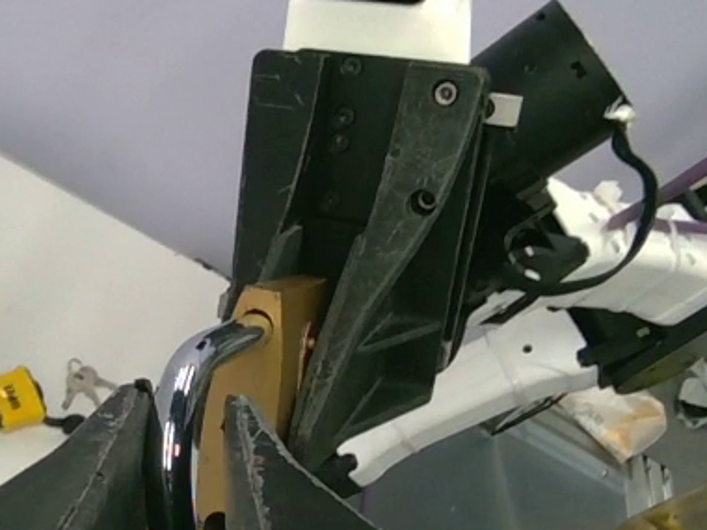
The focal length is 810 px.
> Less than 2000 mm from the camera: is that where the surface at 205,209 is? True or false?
True
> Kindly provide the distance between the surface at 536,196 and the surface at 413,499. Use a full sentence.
Measured in 3D, the distance from the surface at 536,196 to the surface at 413,499 is 549 mm.
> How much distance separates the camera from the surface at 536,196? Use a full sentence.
Seen from the camera, the surface at 536,196 lies at a depth of 361 mm.
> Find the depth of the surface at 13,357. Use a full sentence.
Measured from the camera, the surface at 13,357 is 667 mm away.
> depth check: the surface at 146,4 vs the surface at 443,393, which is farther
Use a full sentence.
Given the surface at 146,4 and the surface at 443,393, the farther one from the lens is the surface at 146,4.
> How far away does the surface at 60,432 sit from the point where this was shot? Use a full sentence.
The camera sees the surface at 60,432 at a depth of 647 mm.
